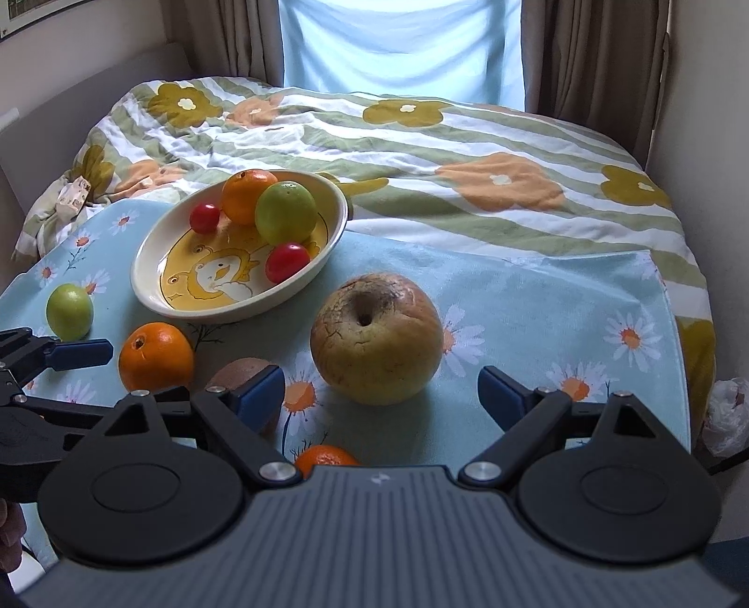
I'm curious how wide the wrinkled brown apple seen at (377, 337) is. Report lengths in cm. Probably around 6.8 cm.
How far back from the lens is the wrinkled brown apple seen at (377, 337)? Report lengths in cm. Roughly 16.3 cm from the viewpoint.
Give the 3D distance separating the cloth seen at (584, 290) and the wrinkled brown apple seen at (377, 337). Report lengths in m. Roughly 0.192 m in a straight line.
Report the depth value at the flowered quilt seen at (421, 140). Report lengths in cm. Roughly 85.8 cm.
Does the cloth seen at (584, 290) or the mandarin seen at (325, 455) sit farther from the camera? The cloth, I'd say.
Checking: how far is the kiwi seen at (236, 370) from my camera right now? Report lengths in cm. 18.3 cm from the camera.
